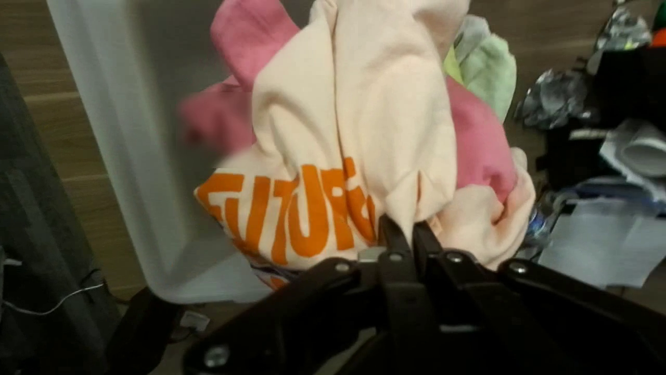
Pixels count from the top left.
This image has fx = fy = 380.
> Camera-to-peach cloth near [396, 99] range?
Roughly 163 mm.
> Please compare point [557, 281] and point [210, 269] and say which is nearer to the camera.
Point [557, 281].
> What's the depth to point [445, 128]?
Roughly 165 mm.
> Depth reading at point [630, 145]?
Roughly 739 mm.
> Give the depth of point [452, 329] relative to the camera.
Roughly 97 mm.
> From where this photo was taken, how far away is point [96, 352]?
Roughly 2121 mm.
> camera to point [640, 322] distance pls
Roughly 96 mm.
